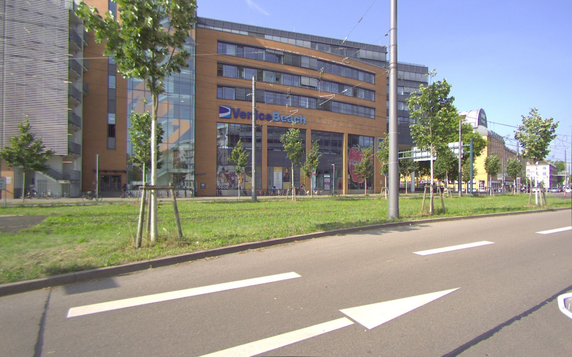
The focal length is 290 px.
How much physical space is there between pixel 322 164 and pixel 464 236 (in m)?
42.3

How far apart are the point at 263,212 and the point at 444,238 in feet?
28.5

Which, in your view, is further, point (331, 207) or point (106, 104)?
point (106, 104)

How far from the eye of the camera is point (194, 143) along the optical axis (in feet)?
137

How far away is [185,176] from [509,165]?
2072 inches

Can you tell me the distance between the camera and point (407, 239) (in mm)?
7219

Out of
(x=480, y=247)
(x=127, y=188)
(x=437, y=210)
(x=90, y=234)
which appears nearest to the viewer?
(x=480, y=247)

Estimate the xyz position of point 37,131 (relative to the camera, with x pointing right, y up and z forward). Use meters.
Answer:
(-26.86, 5.03, 31.42)

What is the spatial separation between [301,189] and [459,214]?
1398 inches

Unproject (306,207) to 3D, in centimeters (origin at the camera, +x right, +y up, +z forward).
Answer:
(103, -147, 1653)

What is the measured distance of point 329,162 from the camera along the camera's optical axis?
50.6 metres

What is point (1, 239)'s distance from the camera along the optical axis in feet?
22.5

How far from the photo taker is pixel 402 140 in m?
62.2

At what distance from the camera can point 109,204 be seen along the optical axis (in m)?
17.5

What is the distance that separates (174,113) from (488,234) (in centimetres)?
4068

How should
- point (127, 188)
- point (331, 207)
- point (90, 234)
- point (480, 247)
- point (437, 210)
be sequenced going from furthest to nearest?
point (127, 188) > point (331, 207) > point (437, 210) > point (90, 234) > point (480, 247)

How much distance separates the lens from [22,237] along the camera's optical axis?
7284mm

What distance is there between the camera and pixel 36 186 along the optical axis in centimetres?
3313

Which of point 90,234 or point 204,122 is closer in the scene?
point 90,234

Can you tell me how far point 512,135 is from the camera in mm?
19595

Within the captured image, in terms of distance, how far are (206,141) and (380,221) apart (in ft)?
120

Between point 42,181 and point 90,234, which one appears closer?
point 90,234

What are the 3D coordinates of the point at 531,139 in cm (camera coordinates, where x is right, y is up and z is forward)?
(1541, 252, 1857)
